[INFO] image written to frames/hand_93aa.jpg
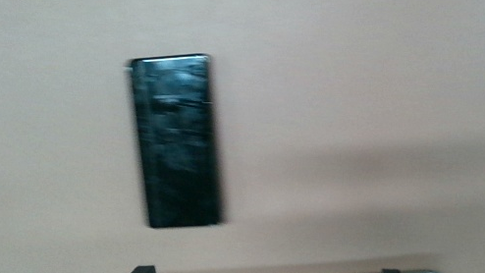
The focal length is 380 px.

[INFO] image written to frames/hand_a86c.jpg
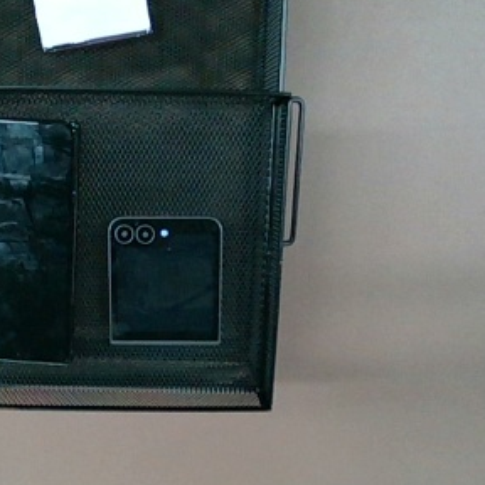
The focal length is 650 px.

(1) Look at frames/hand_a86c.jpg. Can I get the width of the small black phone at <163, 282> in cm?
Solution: roughly 7.1 cm
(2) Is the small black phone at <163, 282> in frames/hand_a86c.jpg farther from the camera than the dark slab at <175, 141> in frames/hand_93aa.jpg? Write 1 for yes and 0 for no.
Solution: 1
